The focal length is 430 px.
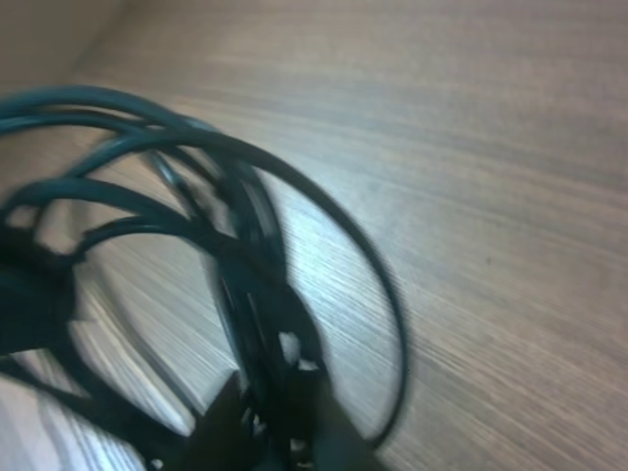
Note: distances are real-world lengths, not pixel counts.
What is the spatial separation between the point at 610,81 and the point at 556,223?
0.392 feet

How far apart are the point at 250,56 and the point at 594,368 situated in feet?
1.48

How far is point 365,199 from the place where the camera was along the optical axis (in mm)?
350

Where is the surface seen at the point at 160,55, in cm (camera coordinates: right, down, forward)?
(-22.2, -26.0, 59.2)

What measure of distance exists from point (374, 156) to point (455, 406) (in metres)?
0.20

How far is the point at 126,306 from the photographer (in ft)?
1.30

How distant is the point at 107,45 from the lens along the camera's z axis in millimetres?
678

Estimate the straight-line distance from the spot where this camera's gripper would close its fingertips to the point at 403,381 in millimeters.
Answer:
202

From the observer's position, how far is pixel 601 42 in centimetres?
33.6

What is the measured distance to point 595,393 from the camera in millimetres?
240

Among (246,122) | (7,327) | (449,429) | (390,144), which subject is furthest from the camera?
(246,122)

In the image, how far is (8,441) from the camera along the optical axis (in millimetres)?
374

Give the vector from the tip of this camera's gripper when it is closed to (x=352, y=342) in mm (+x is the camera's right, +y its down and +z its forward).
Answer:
(35, 40, 206)

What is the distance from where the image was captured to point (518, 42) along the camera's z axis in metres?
0.36

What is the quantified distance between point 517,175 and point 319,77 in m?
0.22

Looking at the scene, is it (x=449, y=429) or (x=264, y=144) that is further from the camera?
(x=264, y=144)

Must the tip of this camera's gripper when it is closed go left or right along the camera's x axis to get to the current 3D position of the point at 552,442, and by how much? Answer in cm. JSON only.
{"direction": "right", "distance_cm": 13.5}

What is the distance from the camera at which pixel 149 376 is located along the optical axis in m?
0.35

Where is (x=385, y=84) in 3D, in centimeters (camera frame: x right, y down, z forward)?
(6.5, -14.0, 40.0)

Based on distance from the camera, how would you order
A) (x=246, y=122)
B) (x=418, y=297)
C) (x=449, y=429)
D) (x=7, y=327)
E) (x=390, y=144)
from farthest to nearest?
(x=246, y=122), (x=390, y=144), (x=418, y=297), (x=449, y=429), (x=7, y=327)

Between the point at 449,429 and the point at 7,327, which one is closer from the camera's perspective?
the point at 7,327

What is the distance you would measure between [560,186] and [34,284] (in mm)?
312

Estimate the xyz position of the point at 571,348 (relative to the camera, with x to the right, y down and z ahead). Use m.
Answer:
(0.145, 0.064, 0.253)

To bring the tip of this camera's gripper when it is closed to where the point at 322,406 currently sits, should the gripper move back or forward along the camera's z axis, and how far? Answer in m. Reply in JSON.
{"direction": "back", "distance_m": 0.021}

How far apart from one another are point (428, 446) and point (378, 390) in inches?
1.67

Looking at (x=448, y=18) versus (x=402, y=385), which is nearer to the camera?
(x=402, y=385)

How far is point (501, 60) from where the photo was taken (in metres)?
0.36
